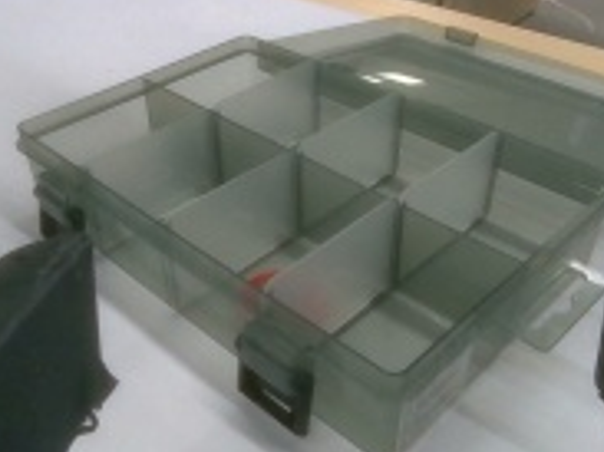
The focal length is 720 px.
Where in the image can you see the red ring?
[265, 282]

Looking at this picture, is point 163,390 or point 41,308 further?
point 163,390

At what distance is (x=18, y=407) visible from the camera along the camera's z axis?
0.072 meters

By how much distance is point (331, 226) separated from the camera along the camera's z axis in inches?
11.01

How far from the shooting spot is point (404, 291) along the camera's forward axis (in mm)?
264

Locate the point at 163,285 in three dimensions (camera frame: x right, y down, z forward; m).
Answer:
(-0.050, 0.021, 0.257)

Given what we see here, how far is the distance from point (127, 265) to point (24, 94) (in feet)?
0.596

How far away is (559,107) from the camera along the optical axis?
0.378 m

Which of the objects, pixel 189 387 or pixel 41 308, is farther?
pixel 189 387

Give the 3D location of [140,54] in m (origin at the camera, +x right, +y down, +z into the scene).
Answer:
(-0.101, -0.107, 0.445)

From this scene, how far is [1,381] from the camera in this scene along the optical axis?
6.8cm

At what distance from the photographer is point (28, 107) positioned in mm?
390

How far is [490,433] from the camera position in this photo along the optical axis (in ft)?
0.719

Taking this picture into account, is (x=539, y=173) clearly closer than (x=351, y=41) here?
Yes

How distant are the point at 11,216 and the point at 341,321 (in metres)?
0.156

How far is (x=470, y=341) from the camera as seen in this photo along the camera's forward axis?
7.91 inches

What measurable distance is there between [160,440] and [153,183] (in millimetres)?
111

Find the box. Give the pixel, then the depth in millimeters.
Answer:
(331,212), 275 millimeters

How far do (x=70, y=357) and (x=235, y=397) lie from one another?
0.149 metres
